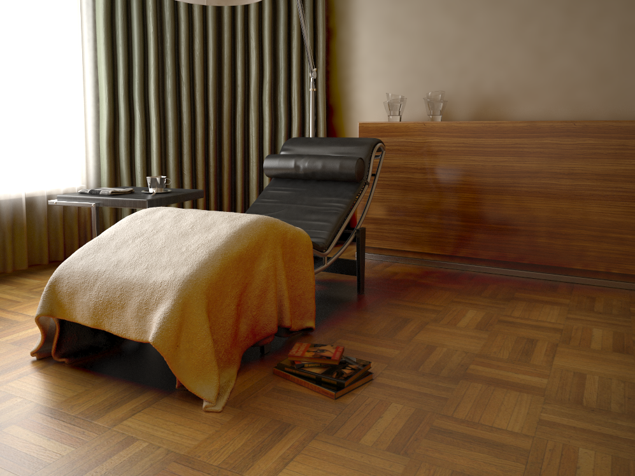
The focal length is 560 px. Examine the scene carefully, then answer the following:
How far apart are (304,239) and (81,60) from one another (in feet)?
6.89

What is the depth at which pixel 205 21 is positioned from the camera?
367cm

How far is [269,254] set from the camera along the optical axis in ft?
6.82

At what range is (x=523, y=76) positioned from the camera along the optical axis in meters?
3.49

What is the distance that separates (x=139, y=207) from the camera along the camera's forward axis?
2.55 meters

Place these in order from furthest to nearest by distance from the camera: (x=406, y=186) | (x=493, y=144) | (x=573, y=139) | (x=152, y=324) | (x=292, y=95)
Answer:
(x=292, y=95), (x=406, y=186), (x=493, y=144), (x=573, y=139), (x=152, y=324)

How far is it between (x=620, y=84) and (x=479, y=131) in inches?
34.7

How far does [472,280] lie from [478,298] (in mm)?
352

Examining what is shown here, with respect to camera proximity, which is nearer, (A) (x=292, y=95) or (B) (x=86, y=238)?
(B) (x=86, y=238)

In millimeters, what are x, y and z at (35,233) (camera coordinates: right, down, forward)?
(-1660, -30, 3321)

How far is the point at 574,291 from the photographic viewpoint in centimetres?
301

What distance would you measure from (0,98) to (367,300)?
224 centimetres

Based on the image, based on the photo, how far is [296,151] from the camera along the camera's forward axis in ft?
10.3

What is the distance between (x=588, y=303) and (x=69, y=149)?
305 cm

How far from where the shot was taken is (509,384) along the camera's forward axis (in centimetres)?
191

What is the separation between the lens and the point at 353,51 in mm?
3982

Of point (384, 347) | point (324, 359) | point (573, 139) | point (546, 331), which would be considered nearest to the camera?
point (324, 359)

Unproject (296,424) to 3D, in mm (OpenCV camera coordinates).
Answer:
(-60, 524, 1649)

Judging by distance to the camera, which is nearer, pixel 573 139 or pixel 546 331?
pixel 546 331

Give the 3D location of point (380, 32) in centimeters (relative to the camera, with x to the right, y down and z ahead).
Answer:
(45, -146, 387)

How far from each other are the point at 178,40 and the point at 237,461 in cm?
291

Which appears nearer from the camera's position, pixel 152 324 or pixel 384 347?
pixel 152 324

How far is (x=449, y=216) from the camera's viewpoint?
3417 mm
